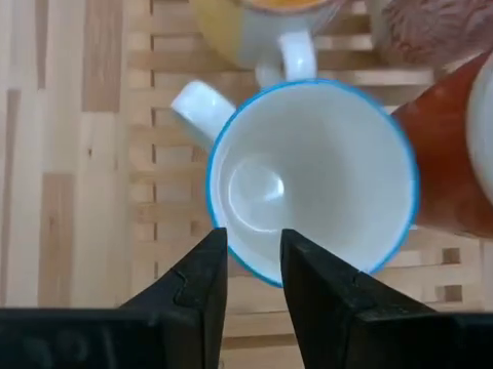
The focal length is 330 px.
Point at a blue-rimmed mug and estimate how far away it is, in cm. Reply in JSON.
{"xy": [318, 141], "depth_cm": 16.2}
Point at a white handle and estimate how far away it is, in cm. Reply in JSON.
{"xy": [204, 111], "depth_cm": 14.7}
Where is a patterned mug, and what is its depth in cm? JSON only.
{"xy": [430, 32], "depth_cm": 18.6}
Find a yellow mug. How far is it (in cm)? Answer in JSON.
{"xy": [259, 31], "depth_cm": 15.2}
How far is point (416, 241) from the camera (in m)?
0.243
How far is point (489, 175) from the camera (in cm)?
12.1
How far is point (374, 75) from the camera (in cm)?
24.6
